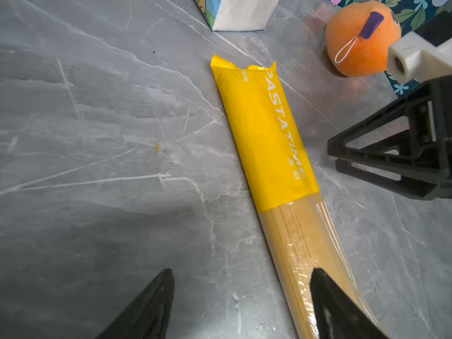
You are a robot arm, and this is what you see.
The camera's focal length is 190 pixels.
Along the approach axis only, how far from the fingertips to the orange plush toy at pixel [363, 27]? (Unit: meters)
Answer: Approx. 0.272 m.
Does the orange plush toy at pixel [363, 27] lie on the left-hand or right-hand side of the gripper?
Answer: Right.
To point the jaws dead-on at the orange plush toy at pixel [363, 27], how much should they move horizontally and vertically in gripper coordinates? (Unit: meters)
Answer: 0.179 m to the right; 0.140 m up.
